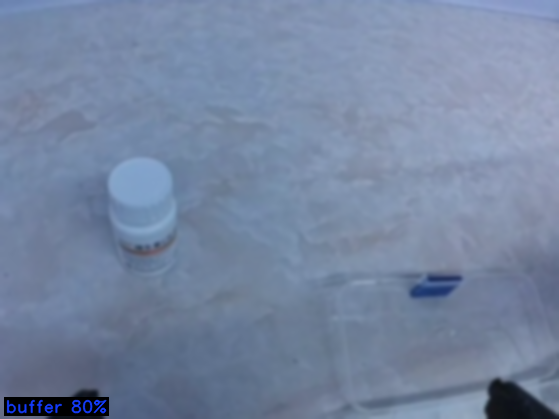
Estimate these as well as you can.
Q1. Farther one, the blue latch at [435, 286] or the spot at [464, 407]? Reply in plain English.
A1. In terms of distance to the camera, between the blue latch at [435, 286] and the spot at [464, 407] the larger belongs to the blue latch at [435, 286].

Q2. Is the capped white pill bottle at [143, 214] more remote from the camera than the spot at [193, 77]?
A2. No

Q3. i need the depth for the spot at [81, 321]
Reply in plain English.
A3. Relative to the camera, the spot at [81, 321] sits at a depth of 8.0 inches.

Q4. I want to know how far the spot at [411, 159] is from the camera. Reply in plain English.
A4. The z-distance from the camera to the spot at [411, 159] is 12.6 inches.

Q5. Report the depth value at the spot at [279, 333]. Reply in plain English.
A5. Measured from the camera, the spot at [279, 333] is 8.7 inches away.

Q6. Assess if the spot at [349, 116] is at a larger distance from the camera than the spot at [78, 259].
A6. Yes

